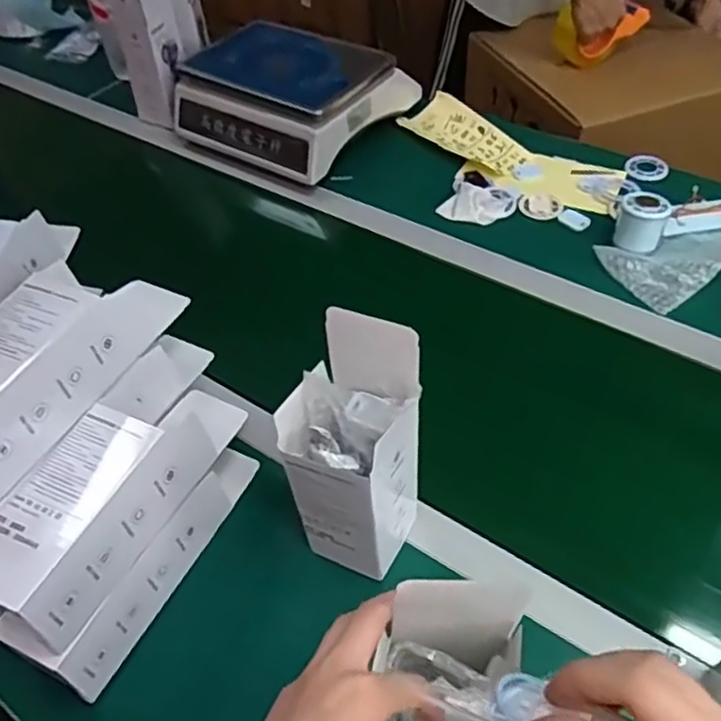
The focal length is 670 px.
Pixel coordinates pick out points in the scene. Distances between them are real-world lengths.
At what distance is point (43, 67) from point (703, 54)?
47.68 inches

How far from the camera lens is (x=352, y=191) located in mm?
944

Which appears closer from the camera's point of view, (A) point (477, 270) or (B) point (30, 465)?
(B) point (30, 465)

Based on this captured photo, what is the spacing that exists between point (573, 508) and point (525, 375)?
166mm

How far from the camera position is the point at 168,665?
21.52 inches

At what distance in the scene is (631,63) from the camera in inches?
45.38

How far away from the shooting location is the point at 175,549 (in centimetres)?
57.6

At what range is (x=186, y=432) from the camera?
551 mm

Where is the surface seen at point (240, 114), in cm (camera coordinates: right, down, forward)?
(-17.3, -35.4, 96.6)

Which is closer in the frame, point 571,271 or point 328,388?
point 328,388

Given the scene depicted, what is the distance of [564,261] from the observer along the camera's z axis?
82.5cm

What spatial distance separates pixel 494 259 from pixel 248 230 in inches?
19.63

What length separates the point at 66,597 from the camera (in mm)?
477

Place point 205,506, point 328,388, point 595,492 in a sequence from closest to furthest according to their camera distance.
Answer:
point 328,388, point 205,506, point 595,492

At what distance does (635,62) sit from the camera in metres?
1.157

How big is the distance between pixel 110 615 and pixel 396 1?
146.9 cm

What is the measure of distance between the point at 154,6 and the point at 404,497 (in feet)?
2.665

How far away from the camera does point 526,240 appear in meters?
0.854

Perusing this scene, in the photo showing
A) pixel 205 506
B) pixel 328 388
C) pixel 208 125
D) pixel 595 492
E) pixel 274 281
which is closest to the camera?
pixel 328 388

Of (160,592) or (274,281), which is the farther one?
(274,281)

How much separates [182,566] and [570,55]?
1048 millimetres

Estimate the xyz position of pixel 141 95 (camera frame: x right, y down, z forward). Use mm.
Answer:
(-352, -425, 1075)

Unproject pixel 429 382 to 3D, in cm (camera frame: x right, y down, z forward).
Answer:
(8.9, 2.9, 86.3)
